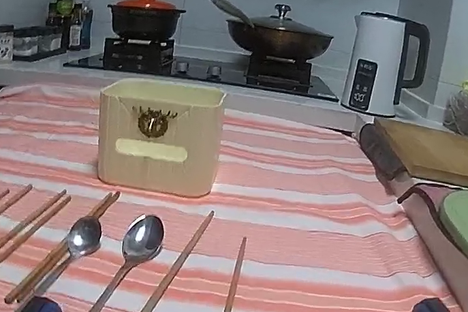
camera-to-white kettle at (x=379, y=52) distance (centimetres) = 90.2
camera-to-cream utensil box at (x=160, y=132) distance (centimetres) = 52.3
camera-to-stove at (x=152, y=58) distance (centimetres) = 119.5
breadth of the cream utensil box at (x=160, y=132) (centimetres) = 16.1
